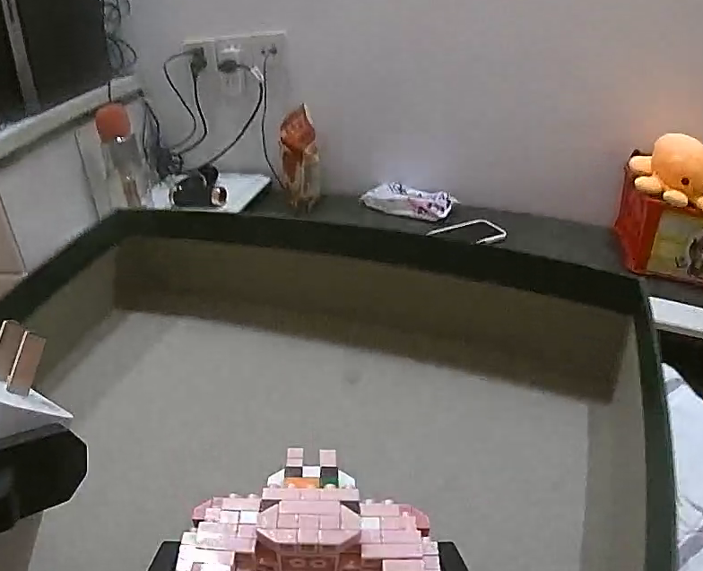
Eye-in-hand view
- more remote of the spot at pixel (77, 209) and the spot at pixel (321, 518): The spot at pixel (77, 209)
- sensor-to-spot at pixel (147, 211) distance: 28.7 centimetres
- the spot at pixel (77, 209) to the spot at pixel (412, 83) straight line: 73.1 centimetres
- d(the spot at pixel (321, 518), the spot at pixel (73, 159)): 111.4 centimetres
